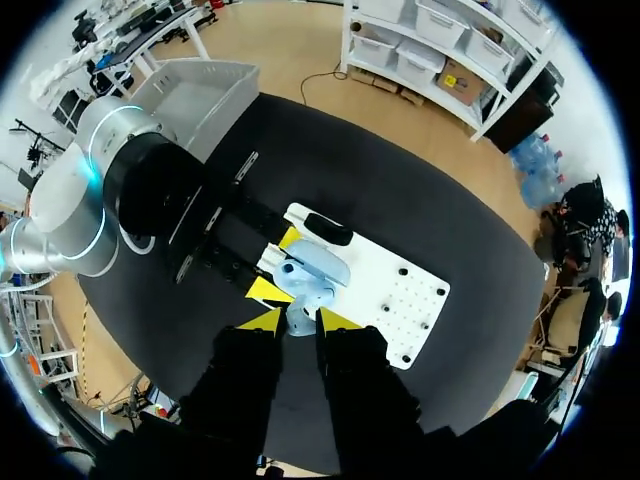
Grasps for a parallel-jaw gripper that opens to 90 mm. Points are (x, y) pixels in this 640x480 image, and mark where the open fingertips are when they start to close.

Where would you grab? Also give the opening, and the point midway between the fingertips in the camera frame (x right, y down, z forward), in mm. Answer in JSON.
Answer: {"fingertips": [[319, 247], [335, 217]], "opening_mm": 48, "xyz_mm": [28, -2, 301]}

